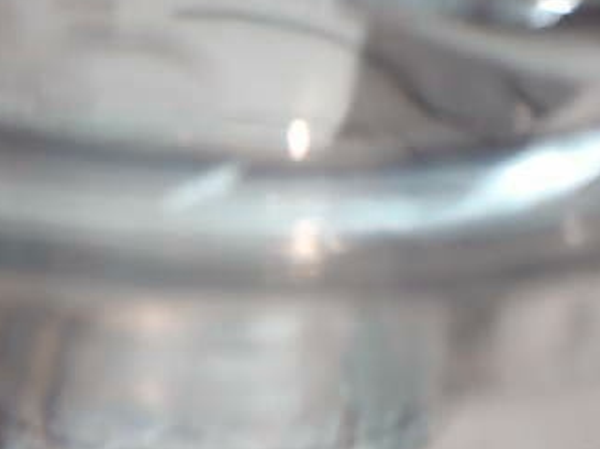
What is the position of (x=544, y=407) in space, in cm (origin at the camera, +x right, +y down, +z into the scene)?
(4.4, 3.3, 15.2)

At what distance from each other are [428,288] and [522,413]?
0.029m

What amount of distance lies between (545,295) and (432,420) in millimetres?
39

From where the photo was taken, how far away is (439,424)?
0.483 ft

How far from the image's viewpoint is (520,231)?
0.178 meters

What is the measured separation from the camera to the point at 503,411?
0.150 m

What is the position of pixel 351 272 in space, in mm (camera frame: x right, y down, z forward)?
(10, 9, 166)

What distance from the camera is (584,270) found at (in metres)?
0.174

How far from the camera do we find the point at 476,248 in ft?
0.571

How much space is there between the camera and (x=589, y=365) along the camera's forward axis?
0.158 meters

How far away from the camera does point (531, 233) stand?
0.178 m

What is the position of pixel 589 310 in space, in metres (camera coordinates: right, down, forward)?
(0.058, 0.017, 0.167)

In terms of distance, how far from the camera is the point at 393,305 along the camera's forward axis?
6.38 inches

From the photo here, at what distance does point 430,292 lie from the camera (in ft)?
0.542

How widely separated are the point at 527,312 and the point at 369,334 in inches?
1.30
